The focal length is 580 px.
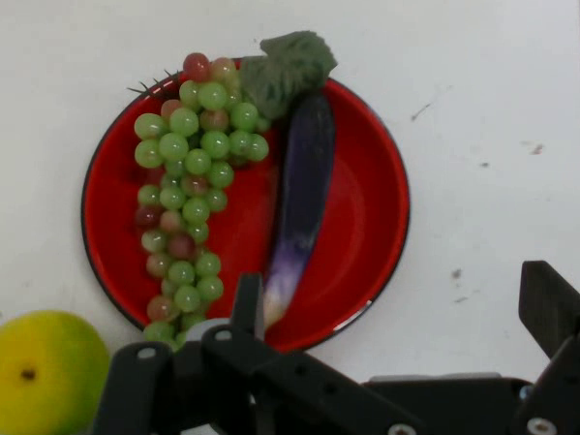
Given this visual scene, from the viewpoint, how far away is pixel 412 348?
16.90 inches

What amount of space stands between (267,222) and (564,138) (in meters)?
0.26

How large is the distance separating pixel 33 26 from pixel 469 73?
391 mm

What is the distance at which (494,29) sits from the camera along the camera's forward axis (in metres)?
0.54

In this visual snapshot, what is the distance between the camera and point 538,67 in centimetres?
52.4

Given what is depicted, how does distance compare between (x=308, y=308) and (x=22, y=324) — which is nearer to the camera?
(x=22, y=324)

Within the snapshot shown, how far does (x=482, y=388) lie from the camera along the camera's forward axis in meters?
0.11

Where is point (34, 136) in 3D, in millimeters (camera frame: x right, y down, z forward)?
(-212, -68, 491)

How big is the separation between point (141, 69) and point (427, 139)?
0.834ft

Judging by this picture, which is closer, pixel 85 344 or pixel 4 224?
pixel 85 344

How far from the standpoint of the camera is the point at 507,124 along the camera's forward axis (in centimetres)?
50.1

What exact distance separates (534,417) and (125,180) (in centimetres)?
40.4

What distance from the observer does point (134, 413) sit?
0.11 m

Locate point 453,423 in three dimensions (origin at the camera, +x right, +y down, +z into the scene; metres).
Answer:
(0.029, 0.036, 0.104)

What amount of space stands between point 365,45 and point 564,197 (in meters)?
0.21

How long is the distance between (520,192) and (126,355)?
1.367 feet

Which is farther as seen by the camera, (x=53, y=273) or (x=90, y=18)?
(x=90, y=18)

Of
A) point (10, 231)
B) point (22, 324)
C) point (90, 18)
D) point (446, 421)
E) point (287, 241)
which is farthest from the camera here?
point (90, 18)

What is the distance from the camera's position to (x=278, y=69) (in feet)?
1.47

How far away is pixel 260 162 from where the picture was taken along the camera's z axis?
1.584ft

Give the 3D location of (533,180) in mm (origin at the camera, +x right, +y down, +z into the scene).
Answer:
(199, -30, 482)

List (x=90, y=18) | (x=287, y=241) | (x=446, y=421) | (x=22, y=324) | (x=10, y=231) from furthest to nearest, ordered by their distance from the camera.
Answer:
1. (x=90, y=18)
2. (x=10, y=231)
3. (x=287, y=241)
4. (x=22, y=324)
5. (x=446, y=421)

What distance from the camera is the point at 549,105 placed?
0.51 metres
